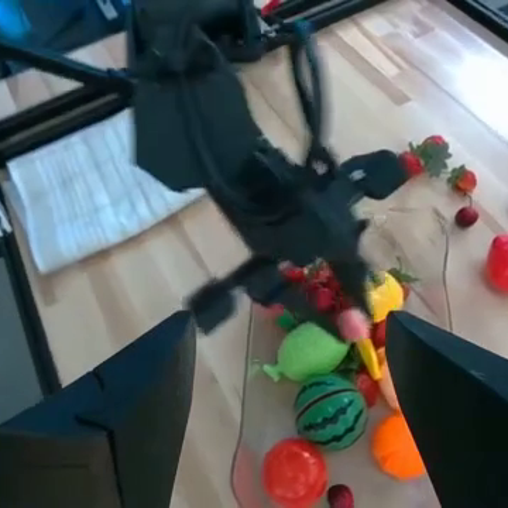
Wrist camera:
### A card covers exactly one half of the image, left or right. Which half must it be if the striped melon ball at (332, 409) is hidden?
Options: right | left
right

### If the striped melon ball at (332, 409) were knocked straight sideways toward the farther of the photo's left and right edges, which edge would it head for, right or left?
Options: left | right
left

